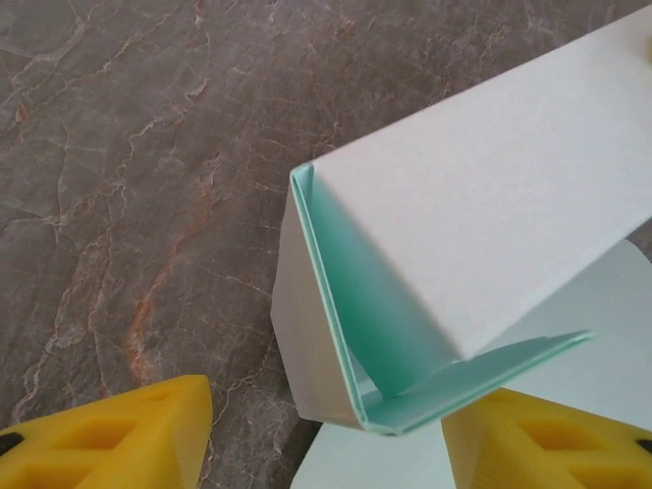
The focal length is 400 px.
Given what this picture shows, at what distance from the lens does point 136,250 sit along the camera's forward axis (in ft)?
0.541

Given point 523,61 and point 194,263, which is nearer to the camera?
point 194,263

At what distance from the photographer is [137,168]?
175 mm

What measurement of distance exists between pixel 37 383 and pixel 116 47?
0.504ft

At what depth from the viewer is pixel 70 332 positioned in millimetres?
151

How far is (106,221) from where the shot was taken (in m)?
0.166

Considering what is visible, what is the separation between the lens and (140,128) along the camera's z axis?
0.182 metres

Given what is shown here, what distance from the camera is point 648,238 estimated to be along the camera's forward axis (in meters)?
0.220

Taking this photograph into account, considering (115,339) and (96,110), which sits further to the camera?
(96,110)

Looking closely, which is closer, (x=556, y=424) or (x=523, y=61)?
(x=556, y=424)

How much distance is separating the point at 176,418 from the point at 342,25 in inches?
8.67

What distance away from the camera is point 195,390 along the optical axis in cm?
8.3

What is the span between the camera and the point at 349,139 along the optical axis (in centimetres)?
20.2

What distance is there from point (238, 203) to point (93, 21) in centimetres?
11.8

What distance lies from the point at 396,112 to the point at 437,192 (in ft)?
0.465

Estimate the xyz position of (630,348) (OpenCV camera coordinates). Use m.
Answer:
(0.152, 0.051, 0.195)

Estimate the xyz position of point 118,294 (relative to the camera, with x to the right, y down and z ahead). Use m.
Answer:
(-0.080, 0.020, 0.158)
